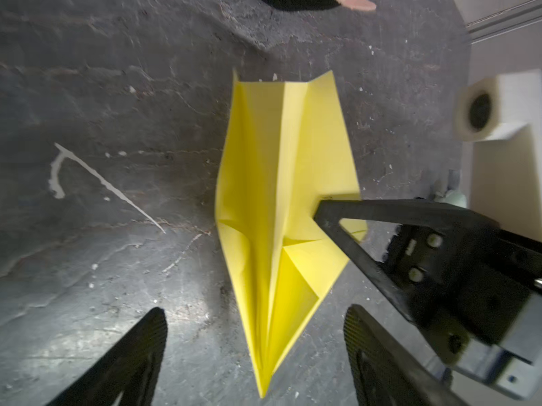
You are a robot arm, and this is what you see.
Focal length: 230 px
* **point x=367, y=147 camera range (centimeters):** 29.6
* **camera range to point x=332, y=335 (centimeters):** 28.1
* **point x=372, y=322 distance from viewpoint (centimeters):** 8.5
* **point x=244, y=300 camera distance (centimeters):** 14.7
* **point x=204, y=27 observed depth (centimeters):** 14.5
* **distance camera to point x=365, y=59 (centimeters):** 27.4
* **camera-to-point x=371, y=130 distance (centimeters):** 29.7
* **real distance point x=204, y=27 to point x=371, y=130 (centimeters):** 23.1
